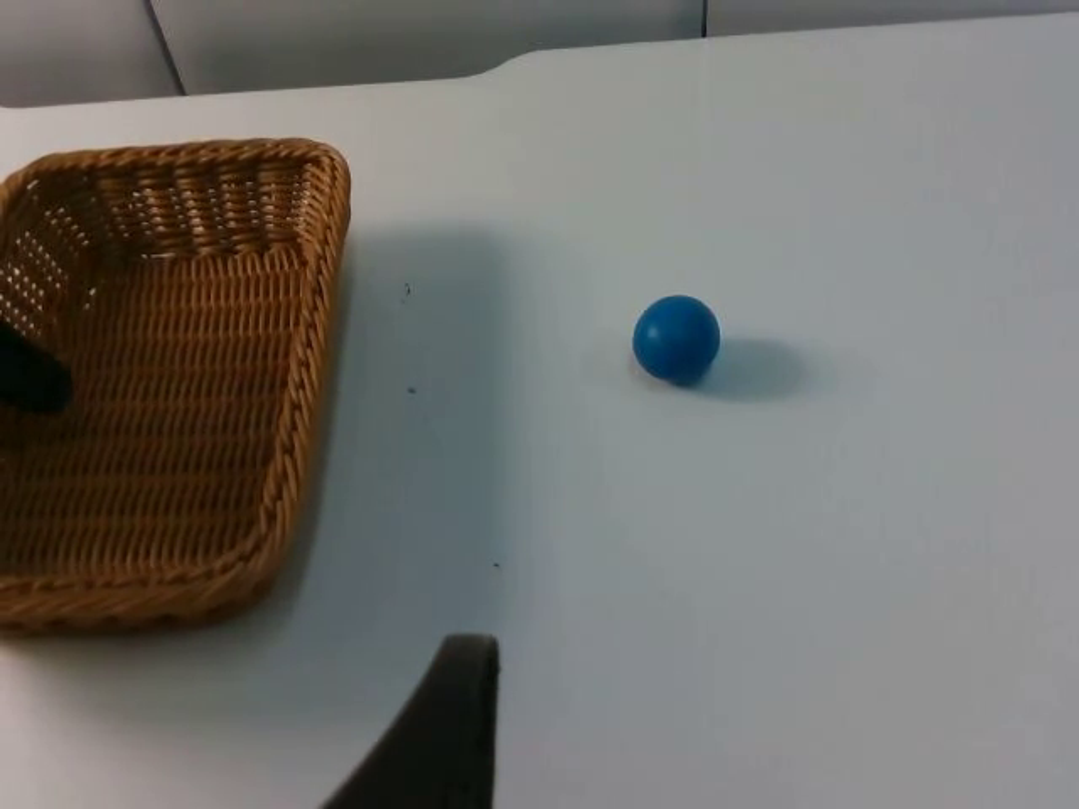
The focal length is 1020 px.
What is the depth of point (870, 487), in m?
0.455
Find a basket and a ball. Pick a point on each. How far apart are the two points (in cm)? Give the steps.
Basket: pixel (150, 373), depth ≈ 53.1 cm
Ball: pixel (678, 337), depth ≈ 48.4 cm
Gap in the image plane ≈ 26.5 cm
Depth gap = 53.1 - 48.4 = 4.7 cm
Total distance = √(gap in the image plane² + depth gap²) = √(26.5² + 4.7²) = 26.9 cm
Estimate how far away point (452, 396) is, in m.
0.511
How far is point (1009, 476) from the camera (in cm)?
45.2
